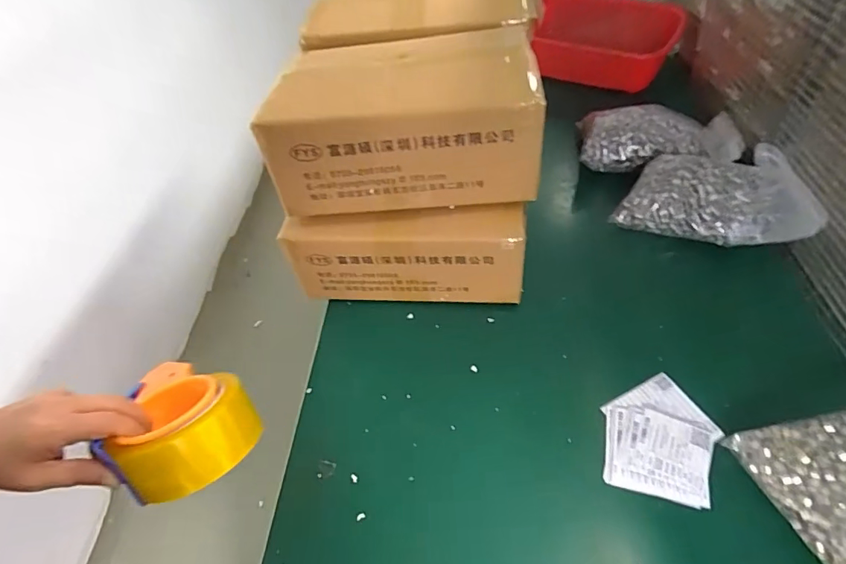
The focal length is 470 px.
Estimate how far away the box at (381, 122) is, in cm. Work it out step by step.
Edge pixels: (251, 131), (546, 111)
Physical span ≈ 30.7 cm
Span in the image = √((546 - 251)² + (131 - 111)²) = 296 px
Depth = focal length · physical span / span in the image = 470 · 30.7 / 296 = 48.7 cm
